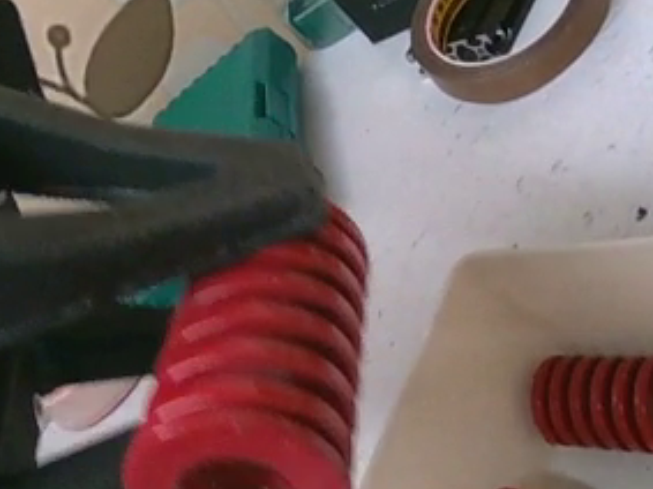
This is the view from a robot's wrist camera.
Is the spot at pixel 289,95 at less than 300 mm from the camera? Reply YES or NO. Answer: NO
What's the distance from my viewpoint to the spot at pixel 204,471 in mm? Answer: 120
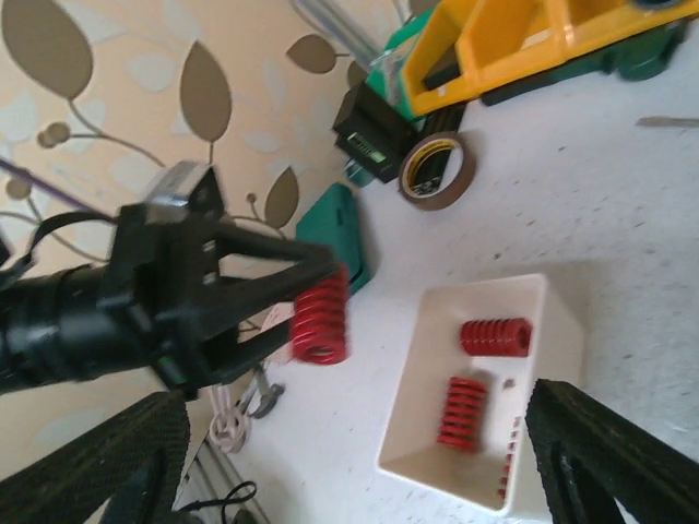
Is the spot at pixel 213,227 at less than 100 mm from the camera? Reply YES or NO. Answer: NO
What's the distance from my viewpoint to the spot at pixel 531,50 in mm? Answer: 453
